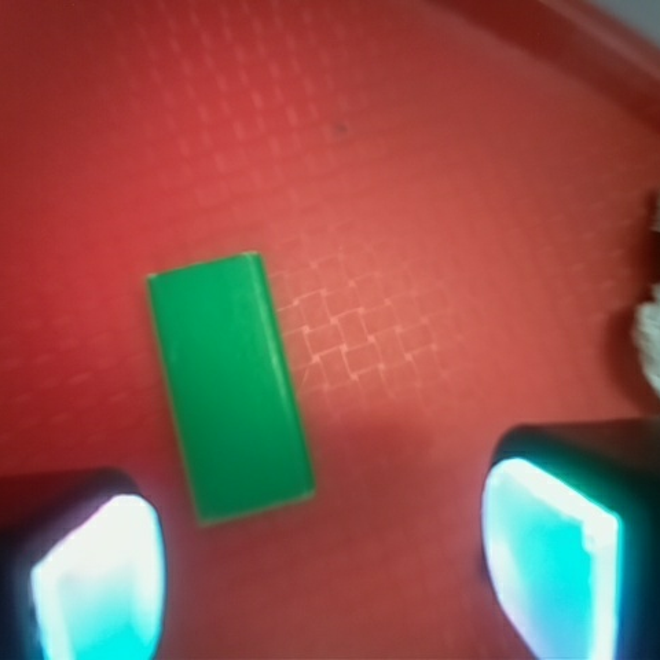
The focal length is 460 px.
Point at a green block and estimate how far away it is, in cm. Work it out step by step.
Pixel: (231, 395)
Endpoints: (199, 264), (258, 511)
Apparent size = √((258 - 199)² + (511 - 264)²) = 254 px
Real size ≈ 6.0 cm
Depth = focal length × real size / apparent size = 460 × 6.0 / 254 = 10.9 cm
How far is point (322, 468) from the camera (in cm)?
12.1
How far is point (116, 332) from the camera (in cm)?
12.0
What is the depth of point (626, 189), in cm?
14.1
